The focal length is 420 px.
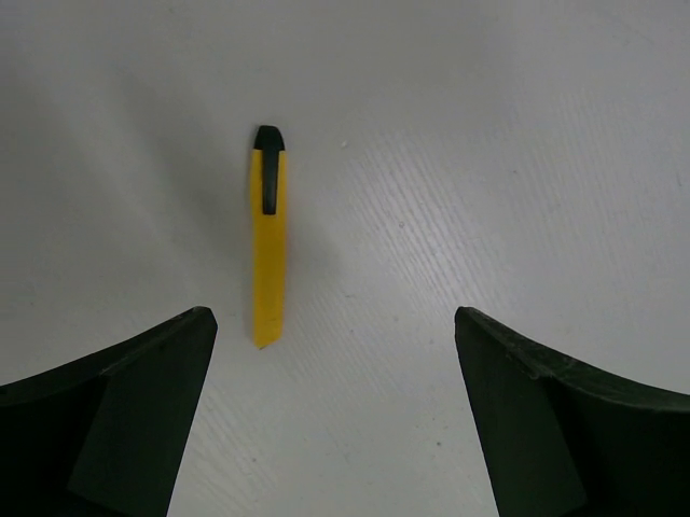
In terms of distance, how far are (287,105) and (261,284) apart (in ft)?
0.271

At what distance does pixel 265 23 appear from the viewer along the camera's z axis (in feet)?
0.587

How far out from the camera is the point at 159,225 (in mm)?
187

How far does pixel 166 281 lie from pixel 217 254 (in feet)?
0.085

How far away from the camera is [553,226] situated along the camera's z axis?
0.235 m

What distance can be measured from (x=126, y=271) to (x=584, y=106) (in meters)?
0.245

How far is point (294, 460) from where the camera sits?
23.0 centimetres

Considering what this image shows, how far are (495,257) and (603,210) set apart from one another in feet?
0.237

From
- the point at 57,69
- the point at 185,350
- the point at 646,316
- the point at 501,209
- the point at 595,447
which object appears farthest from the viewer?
the point at 646,316

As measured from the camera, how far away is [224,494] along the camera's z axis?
0.224 metres

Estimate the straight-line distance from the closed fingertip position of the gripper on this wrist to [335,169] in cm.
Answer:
7.9

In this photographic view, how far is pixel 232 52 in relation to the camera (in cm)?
17.8

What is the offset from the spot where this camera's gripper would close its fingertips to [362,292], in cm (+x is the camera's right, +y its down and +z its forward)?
(1.3, -0.2, 6.8)

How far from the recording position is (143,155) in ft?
0.588

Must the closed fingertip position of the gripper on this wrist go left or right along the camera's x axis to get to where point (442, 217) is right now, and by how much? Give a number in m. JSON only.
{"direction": "right", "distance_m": 0.055}

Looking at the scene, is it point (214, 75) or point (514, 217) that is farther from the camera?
point (514, 217)

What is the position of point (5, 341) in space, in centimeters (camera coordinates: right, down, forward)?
(-15.0, 3.4, 18.3)

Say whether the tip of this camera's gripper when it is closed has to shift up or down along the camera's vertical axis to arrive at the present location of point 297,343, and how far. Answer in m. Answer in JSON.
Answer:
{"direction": "down", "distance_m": 0.024}

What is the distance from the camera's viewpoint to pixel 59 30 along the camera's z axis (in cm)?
16.3

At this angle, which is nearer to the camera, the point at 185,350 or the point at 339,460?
the point at 185,350

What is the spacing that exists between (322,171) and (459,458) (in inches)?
7.47

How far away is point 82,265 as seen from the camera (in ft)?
0.601

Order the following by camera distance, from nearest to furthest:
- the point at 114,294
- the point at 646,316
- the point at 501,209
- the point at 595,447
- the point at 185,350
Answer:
the point at 595,447 → the point at 185,350 → the point at 114,294 → the point at 501,209 → the point at 646,316

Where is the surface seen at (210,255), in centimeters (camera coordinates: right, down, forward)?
(-6.4, -0.4, 19.5)

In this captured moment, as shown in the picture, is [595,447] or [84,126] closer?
[595,447]

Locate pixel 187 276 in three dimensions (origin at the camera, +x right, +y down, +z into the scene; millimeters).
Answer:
(-74, 5, 195)

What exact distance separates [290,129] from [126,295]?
0.347ft
